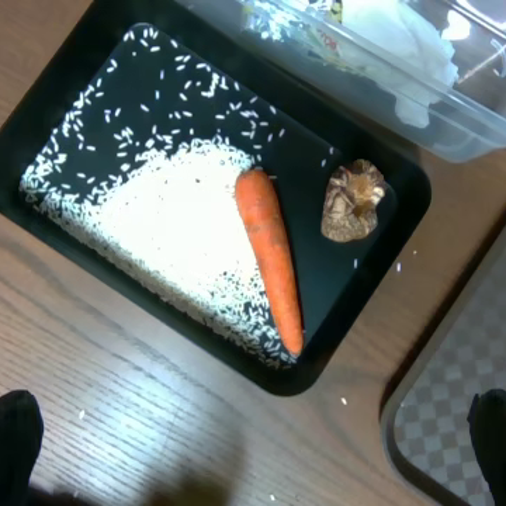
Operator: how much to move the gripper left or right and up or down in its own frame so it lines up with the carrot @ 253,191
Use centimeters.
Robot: In gripper coordinates, pointing the fingers straight at the carrot @ 253,191 calls for a shift of 0.4 centimeters to the left and 3.2 centimeters down.
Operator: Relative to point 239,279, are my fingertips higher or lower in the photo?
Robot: The fingertips are lower in the photo.
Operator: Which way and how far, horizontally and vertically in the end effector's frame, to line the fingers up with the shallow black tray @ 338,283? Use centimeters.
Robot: Move the gripper 6.0 centimeters to the right and 10.0 centimeters down.
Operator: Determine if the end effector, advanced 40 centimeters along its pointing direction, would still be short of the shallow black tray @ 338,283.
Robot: No
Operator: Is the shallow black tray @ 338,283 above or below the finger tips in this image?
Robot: The shallow black tray @ 338,283 appears above the finger tips in the image.
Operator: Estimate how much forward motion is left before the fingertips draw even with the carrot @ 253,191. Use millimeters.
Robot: About 241 millimeters along the axis.
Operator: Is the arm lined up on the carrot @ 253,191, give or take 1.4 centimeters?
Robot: No
